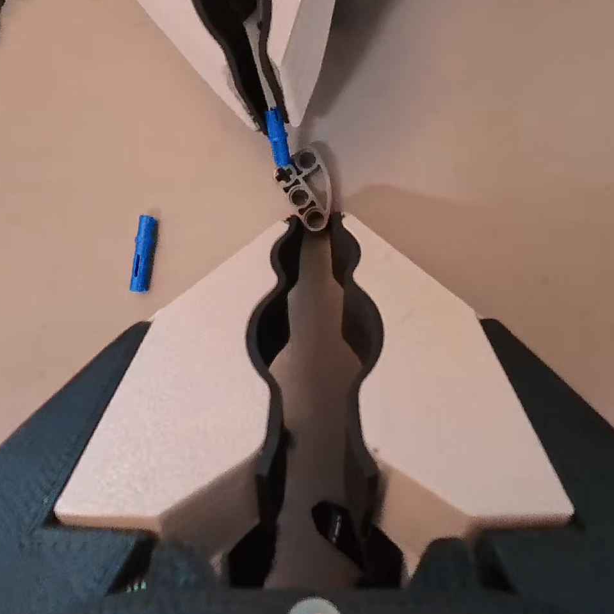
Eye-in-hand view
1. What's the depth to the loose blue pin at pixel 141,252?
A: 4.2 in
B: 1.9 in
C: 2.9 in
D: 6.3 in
D
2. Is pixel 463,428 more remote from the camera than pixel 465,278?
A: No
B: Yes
A
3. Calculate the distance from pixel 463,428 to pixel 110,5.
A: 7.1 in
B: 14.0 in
A
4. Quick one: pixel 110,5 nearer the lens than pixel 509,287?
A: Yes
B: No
B
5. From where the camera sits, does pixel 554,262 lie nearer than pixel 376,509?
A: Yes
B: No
B
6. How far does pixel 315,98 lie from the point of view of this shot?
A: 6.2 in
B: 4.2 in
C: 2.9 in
A
